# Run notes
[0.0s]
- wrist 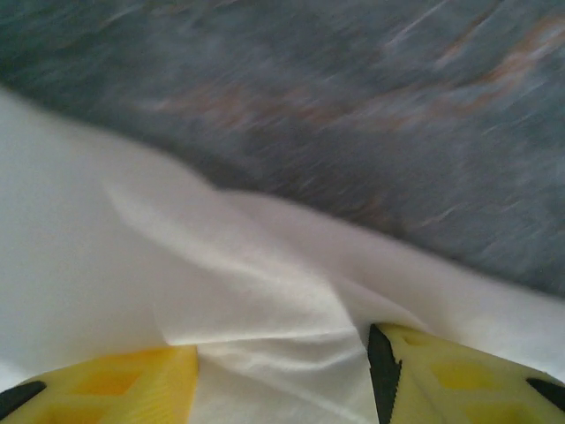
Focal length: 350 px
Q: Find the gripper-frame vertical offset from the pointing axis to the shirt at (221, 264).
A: up by 0.7 inches
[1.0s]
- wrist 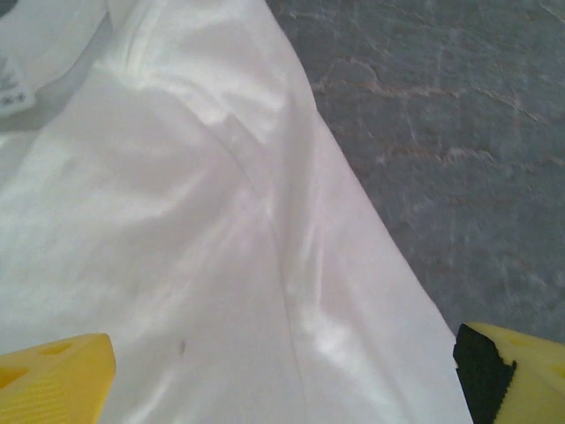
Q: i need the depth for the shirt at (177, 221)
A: 6.7 inches
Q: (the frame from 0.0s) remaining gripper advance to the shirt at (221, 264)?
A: 0.4 inches
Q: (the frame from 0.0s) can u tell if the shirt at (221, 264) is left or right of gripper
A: left
